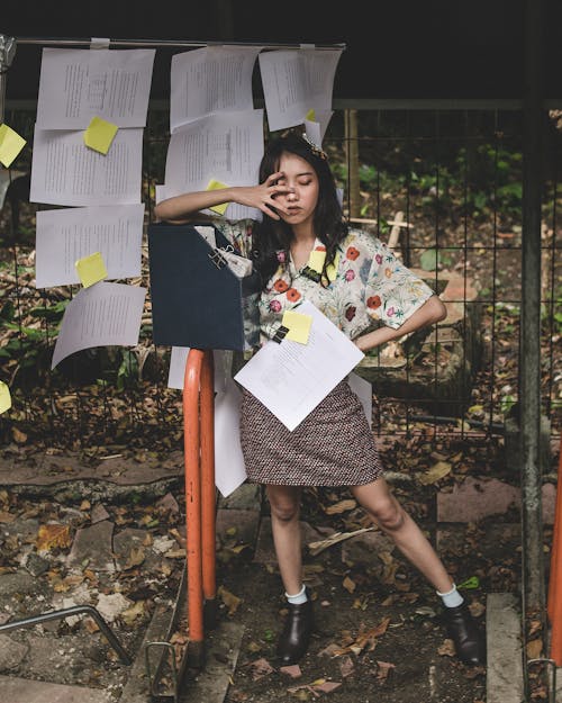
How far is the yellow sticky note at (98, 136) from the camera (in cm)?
350.4
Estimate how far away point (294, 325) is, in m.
3.309
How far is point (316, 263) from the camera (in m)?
3.332
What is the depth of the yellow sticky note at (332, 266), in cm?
335.7
